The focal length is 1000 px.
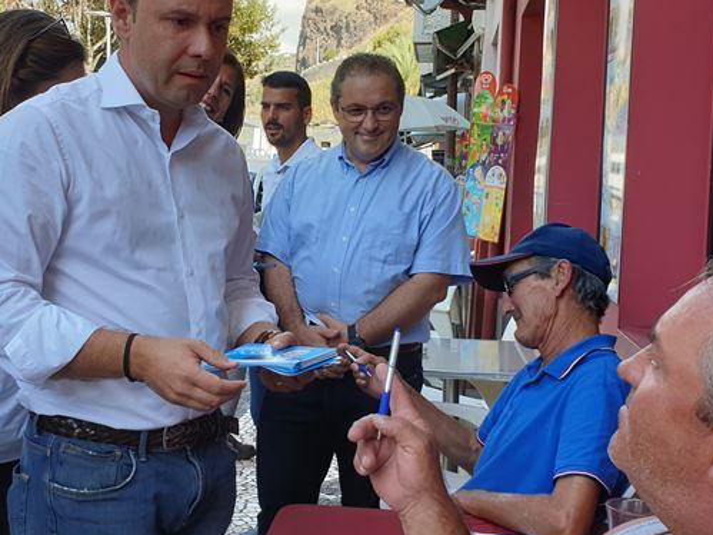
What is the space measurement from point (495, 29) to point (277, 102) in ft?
21.0

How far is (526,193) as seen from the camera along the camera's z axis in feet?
26.7

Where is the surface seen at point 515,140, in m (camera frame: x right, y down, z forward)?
(1.28, -1.02, 8.02)

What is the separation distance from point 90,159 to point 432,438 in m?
0.92

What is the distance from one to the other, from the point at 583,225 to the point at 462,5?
11692 mm

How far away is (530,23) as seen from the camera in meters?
8.21

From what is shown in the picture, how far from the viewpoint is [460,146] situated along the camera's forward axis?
45.3 ft

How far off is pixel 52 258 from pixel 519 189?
257 inches

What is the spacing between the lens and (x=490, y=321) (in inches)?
360

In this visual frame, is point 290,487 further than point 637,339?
Yes

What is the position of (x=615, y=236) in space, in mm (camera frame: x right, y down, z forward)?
(941, -112, 3629)

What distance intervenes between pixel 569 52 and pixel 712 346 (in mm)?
4696

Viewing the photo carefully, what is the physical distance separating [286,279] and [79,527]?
215cm

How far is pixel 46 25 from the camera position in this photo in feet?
8.14

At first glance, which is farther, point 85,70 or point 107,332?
point 85,70

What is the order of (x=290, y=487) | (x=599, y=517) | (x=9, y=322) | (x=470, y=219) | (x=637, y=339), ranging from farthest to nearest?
(x=470, y=219) > (x=290, y=487) > (x=637, y=339) > (x=599, y=517) > (x=9, y=322)

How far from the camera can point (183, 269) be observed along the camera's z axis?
6.84 feet

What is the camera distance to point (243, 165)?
7.95 ft

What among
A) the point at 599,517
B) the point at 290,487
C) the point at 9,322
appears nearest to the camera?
the point at 9,322

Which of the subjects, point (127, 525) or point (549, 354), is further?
point (549, 354)

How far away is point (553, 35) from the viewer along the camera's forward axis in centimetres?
589

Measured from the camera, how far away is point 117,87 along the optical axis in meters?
2.06

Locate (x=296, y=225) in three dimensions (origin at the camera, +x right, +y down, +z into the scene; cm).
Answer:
(-25, -18, 414)
